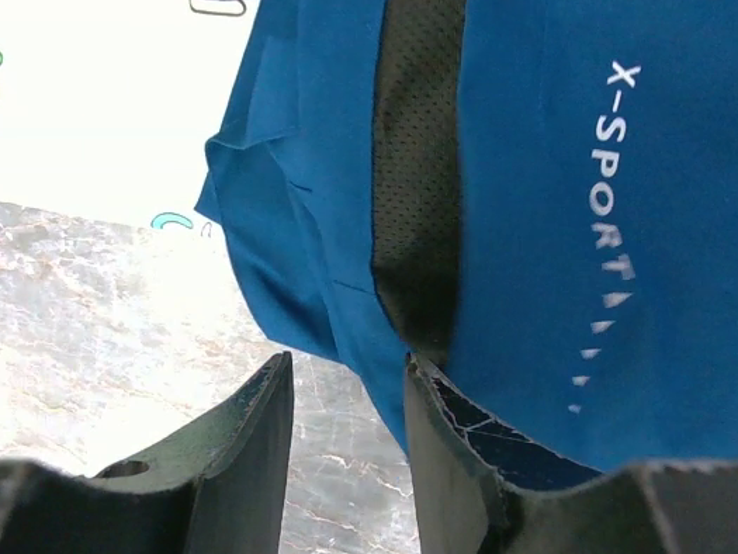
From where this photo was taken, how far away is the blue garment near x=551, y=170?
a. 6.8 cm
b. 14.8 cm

b. 14.8 cm

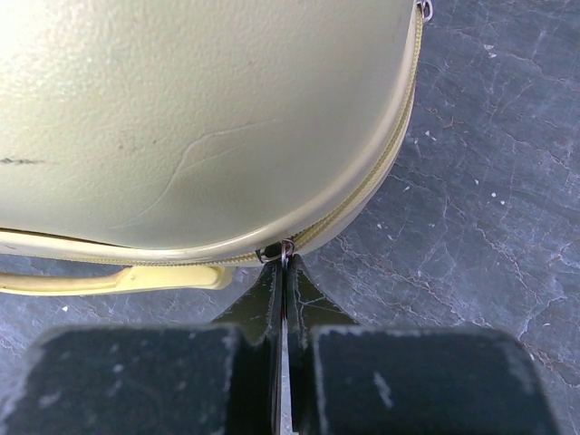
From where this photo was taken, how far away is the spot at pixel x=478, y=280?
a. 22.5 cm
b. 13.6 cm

a. 22.5 cm

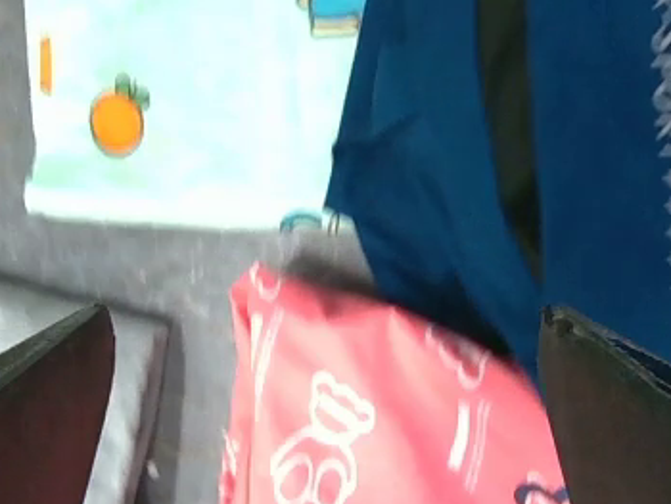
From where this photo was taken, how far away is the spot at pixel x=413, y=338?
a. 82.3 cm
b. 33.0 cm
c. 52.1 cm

b. 33.0 cm

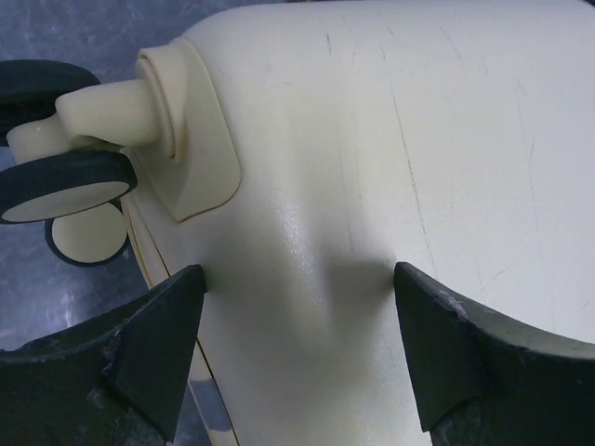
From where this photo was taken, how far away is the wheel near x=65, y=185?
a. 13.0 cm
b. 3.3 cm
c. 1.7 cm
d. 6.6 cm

a. 13.0 cm

